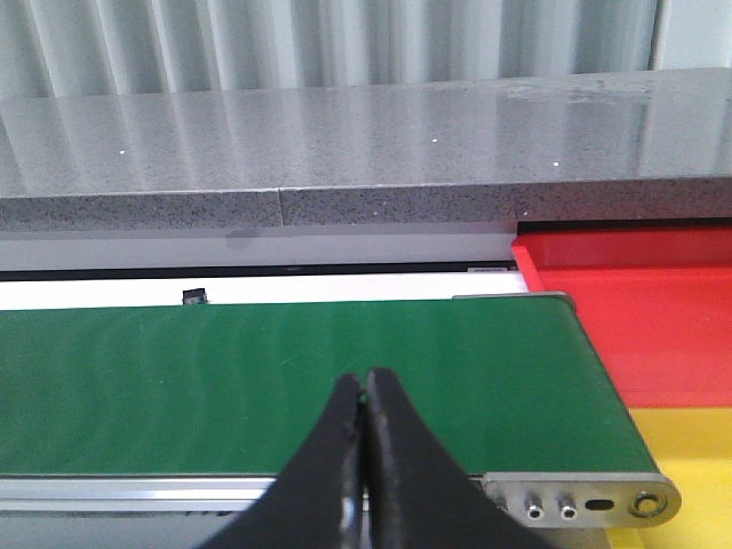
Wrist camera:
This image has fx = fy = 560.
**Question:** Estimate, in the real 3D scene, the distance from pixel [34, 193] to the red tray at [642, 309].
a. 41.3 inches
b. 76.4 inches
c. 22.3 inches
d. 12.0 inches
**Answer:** c.

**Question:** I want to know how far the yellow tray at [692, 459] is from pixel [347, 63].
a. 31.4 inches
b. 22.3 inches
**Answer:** a.

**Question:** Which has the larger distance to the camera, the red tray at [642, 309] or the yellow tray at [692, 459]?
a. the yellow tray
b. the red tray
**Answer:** b.

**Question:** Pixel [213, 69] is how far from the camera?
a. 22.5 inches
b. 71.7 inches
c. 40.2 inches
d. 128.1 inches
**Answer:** c.

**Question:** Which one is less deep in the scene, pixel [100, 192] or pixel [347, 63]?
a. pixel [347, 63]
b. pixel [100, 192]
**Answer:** b.

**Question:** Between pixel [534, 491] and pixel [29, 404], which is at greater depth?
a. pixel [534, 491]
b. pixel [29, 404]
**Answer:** b.

